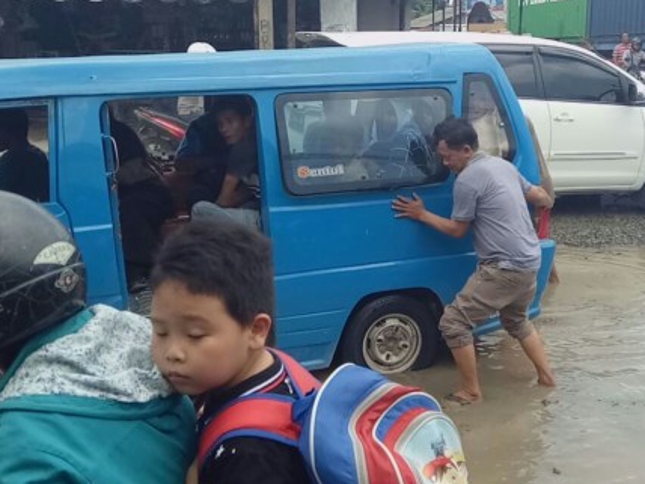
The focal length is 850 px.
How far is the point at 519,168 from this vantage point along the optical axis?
508 cm

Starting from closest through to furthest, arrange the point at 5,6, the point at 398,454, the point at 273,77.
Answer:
the point at 398,454 → the point at 273,77 → the point at 5,6

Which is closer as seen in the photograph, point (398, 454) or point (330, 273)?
point (398, 454)

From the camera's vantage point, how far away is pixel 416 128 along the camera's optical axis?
4827 mm

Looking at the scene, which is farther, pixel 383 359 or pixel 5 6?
pixel 5 6

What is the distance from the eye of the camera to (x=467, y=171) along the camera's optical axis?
463 cm

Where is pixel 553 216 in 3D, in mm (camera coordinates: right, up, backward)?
(2502, 277, -9143)

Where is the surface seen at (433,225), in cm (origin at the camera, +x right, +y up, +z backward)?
(62, 9, -473)

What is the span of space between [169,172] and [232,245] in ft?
15.0

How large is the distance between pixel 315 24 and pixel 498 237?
43.8ft

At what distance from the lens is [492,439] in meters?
4.48

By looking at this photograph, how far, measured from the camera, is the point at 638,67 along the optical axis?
19154 millimetres

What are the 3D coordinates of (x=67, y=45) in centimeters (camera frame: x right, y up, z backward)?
(-504, 387, -1719)

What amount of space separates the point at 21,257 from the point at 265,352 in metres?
0.43

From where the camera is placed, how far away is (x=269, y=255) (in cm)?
151

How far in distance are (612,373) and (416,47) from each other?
2.35 meters

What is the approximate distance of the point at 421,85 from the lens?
476 cm

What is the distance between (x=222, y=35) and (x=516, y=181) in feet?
44.3

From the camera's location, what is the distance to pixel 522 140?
199 inches

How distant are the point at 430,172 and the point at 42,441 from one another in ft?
12.7

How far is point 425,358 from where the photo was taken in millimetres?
5179

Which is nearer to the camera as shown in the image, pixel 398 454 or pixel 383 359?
pixel 398 454

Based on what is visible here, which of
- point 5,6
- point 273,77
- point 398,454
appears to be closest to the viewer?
point 398,454
